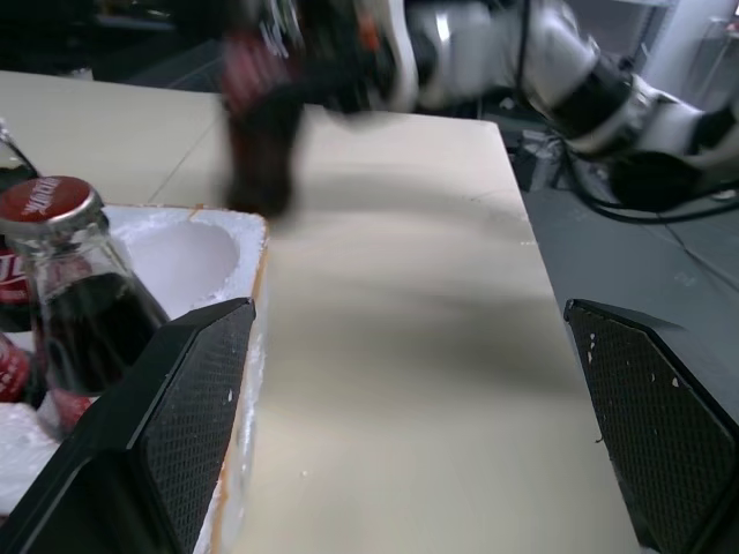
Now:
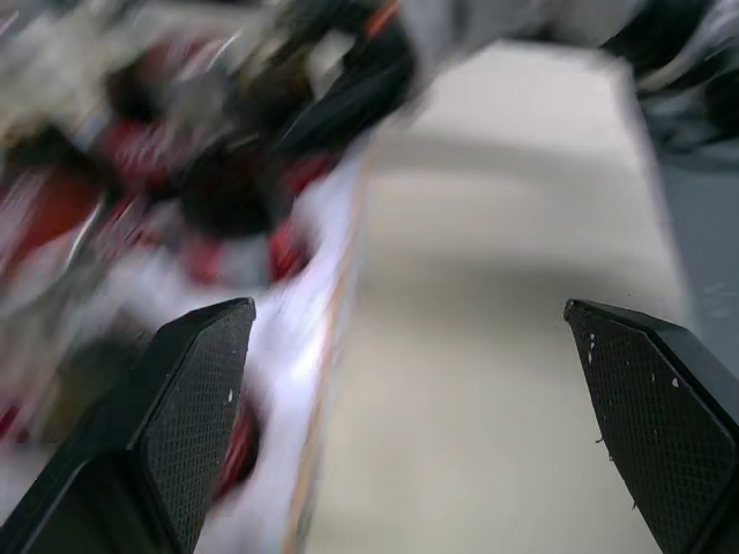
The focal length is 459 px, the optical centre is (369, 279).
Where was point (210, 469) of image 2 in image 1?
on the gripper
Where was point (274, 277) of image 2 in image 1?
hidden
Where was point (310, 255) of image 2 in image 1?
hidden
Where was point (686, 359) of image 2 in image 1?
on the gripper
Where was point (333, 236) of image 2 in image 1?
hidden
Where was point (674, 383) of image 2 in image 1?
on the gripper
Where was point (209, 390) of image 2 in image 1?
on the gripper
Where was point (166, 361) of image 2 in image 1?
on the gripper
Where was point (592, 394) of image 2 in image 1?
on the gripper
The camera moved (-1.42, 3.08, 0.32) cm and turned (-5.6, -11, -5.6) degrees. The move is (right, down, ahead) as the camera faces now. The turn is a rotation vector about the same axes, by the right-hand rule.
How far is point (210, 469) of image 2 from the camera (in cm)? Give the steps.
In image 1: it moves with the camera, so can't triangulate
Depth ≈ 7.6 cm
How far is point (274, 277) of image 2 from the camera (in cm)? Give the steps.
In image 1: hidden, so can't triangulate
Depth ≈ 19.2 cm
